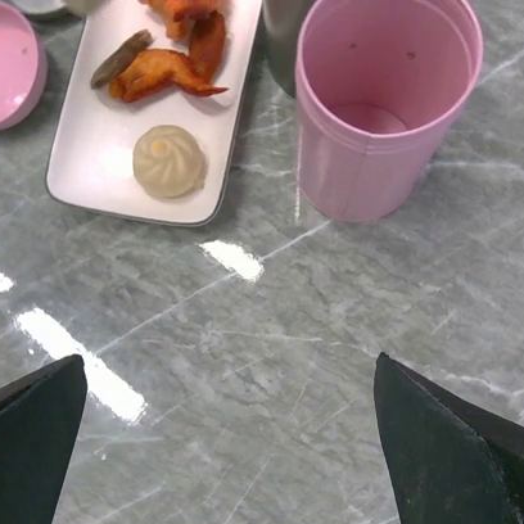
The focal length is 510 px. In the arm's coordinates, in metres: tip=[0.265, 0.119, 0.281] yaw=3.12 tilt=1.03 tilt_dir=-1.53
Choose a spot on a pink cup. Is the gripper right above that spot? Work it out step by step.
Pink cup: at (387, 69)
Spot straight below the gripper: (275, 377)
Error right in the image ≈ 0.089 m
Error up in the image ≈ 0.230 m
Image right, in the arm's axes = (cos(yaw), sin(yaw)) = (cos(3.12), sin(3.12)) = (-1.000, 0.022)
Image up, in the arm's axes = (-sin(yaw), cos(yaw)) = (-0.022, -1.000)
Move = error right × image right + error up × image up = 0.089 × (-1.000, 0.022) + 0.230 × (-0.022, -1.000) = (-0.094, -0.228) m
Target = tip + move = (0.265, 0.119) + (-0.094, -0.228) = (0.171, -0.109) m
Distance to move = √((-0.094)² + (-0.228)²) = 0.247 m
Lined up (within 0.02 m)? 0.247 ≥ 0.02, so no
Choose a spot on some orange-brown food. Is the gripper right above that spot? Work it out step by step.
Orange-brown food: at (207, 39)
Spot straight below the gripper: (275, 377)
Error right in the image ≈ -0.056 m
Error up in the image ≈ 0.292 m
Image right, in the arm's axes = (cos(yaw), sin(yaw)) = (cos(3.12), sin(3.12)) = (-1.000, 0.022)
Image up, in the arm's axes = (-sin(yaw), cos(yaw)) = (-0.022, -1.000)
Move = error right × image right + error up × image up = -0.056 × (-1.000, 0.022) + 0.292 × (-0.022, -1.000) = (0.050, -0.293) m
Target = tip + move = (0.265, 0.119) + (0.050, -0.293) = (0.315, -0.174) m
Distance to move = √(0.050² + (-0.293)²) = 0.297 m
Lined up (within 0.02 m)? 0.297 ≥ 0.02, so no
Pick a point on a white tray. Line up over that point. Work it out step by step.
White tray: at (99, 127)
Spot straight below the gripper: (275, 377)
Error right in the image ≈ -0.156 m
Error up in the image ≈ 0.220 m
Image right, in the arm's axes = (cos(yaw), sin(yaw)) = (cos(3.12), sin(3.12)) = (-1.000, 0.022)
Image up, in the arm's axes = (-sin(yaw), cos(yaw)) = (-0.022, -1.000)
Move = error right × image right + error up × image up = -0.156 × (-1.000, 0.022) + 0.220 × (-0.022, -1.000) = (0.151, -0.223) m
Target = tip + move = (0.265, 0.119) + (0.151, -0.223) = (0.416, -0.104) m
Distance to move = √(0.151² + (-0.223)²) = 0.269 m
Lined up before the move (within 0.02 m)? 0.269 ≥ 0.02, so no
